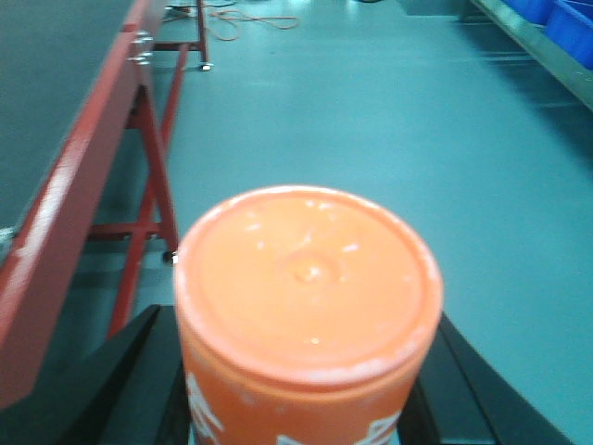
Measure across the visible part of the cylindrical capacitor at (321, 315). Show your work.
True size: about 5.0 cm
Edges: (176, 315), (440, 315)
Size in the image = 440 - 176 = 264 px
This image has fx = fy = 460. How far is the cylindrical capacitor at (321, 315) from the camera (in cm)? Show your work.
Depth = focal length * true size / size in the image = 460 * 5.0 / 264 = 8.7 cm
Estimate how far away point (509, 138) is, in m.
2.036
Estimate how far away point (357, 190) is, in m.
1.794
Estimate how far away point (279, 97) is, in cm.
225.7
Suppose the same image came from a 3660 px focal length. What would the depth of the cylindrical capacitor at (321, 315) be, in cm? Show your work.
Depth = focal length * true size / size in the image = 3660 * 5.0 / 264 = 69.3 cm
